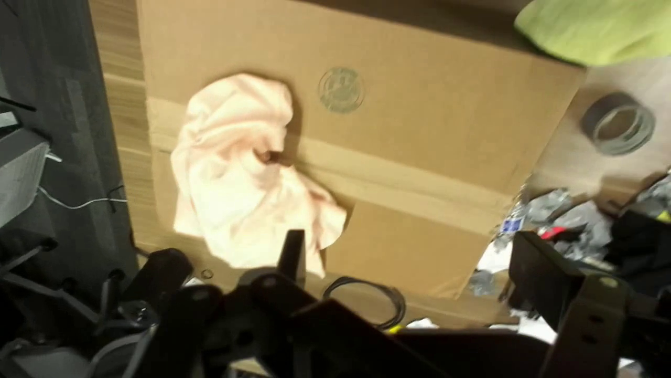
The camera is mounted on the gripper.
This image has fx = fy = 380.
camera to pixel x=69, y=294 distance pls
249.9 cm
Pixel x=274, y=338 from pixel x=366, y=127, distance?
34.6 cm
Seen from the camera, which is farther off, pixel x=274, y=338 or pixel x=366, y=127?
pixel x=366, y=127
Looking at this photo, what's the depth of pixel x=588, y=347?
8.2 cm
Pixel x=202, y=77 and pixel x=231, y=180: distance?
12.2 cm
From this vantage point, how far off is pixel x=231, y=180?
42.1 cm
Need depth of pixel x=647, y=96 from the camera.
62.0 cm
